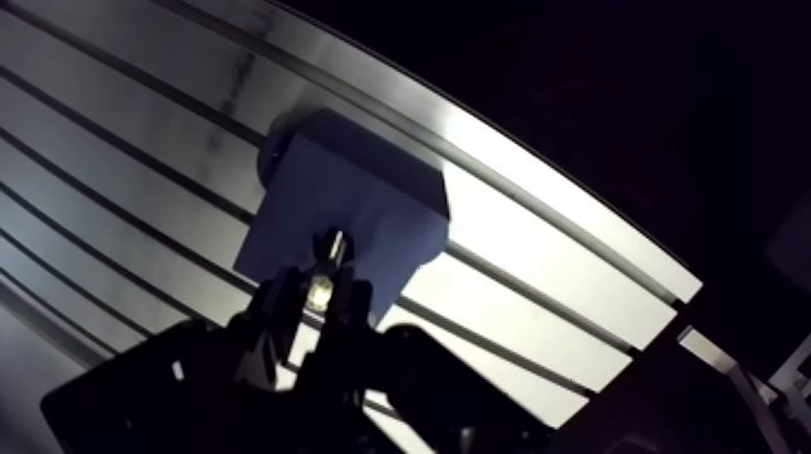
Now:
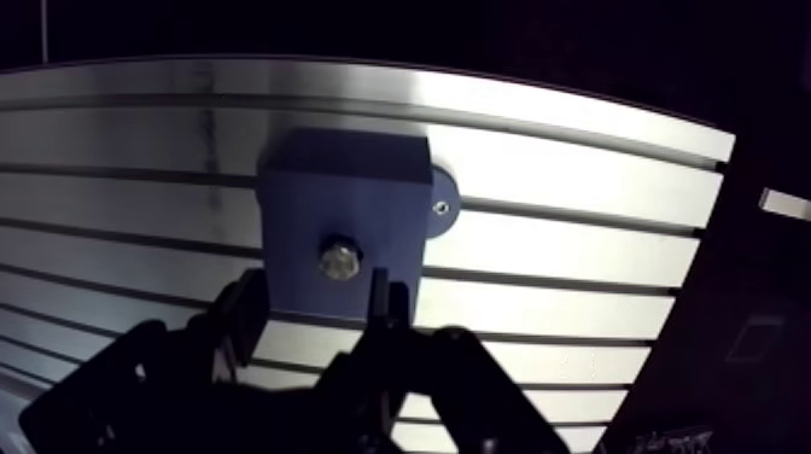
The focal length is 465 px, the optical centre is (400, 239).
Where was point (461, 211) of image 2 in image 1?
[442, 253]
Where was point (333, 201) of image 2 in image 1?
[345, 199]
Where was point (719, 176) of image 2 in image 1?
[674, 312]
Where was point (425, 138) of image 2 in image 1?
[440, 172]
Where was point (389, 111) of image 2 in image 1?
[414, 132]
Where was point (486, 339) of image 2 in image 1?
hidden
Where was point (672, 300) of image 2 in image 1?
[586, 400]
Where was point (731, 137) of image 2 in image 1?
[699, 283]
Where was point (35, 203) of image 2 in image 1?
[35, 62]
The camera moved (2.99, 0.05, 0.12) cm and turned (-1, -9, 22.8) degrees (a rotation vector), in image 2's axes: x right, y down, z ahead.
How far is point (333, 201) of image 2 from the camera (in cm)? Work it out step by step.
In image 1: (345, 199)
Lens distortion: small
With the camera's turn undone = (345, 199) rotated by (1, 9, -22.8) degrees = (404, 201)
Shift in x = 404 - 333 = 71 px
Pixels from centre = 404 - 400 = 4 px
Depth = (focal length * move right - pixels from centre * move ahead) / shift = (465 * 2.99 - 4 * 0.12) / 71 = (1390.35 - 0.48) / 71 = 1389.87 / 71 = 19.6 cm
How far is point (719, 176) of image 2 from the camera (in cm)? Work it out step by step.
In image 1: (674, 312)
Lens distortion: too large to triangulate
Depth ~ 25.4 cm
